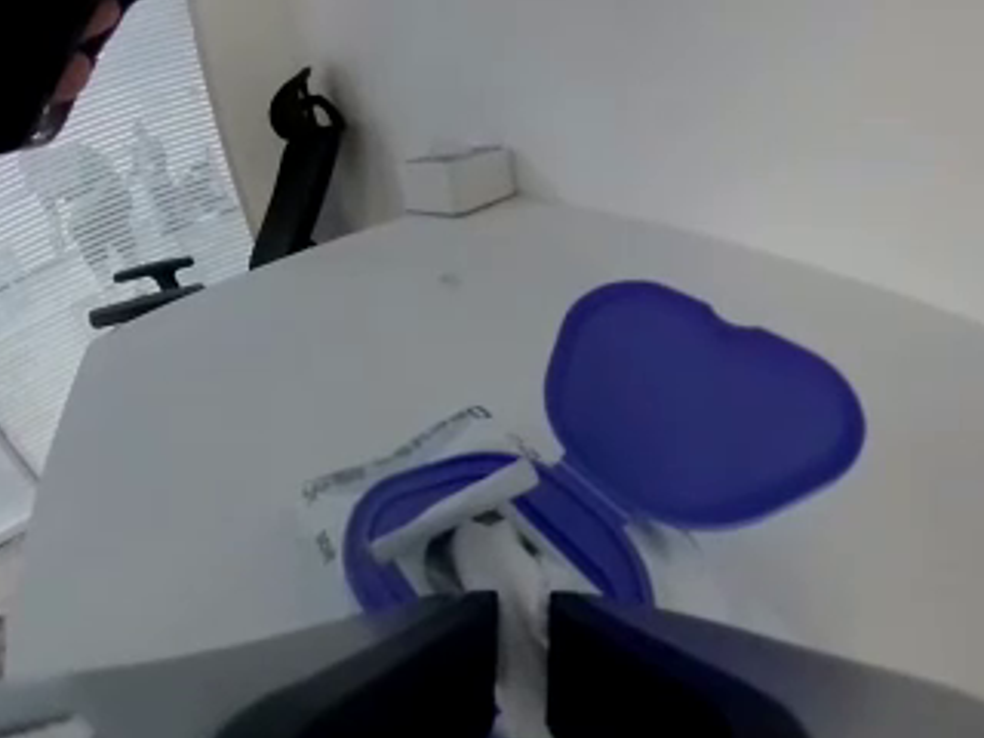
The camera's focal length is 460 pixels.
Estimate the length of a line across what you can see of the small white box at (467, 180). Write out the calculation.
Actual size ≈ 14.5 cm
Edges: (405, 189), (511, 174)
Apparent size = sqrt((511 - 405)^2 + (189 - 174)^2) = 107 px
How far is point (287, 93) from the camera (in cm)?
95.1
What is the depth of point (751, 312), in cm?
30.4
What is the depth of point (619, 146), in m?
0.47
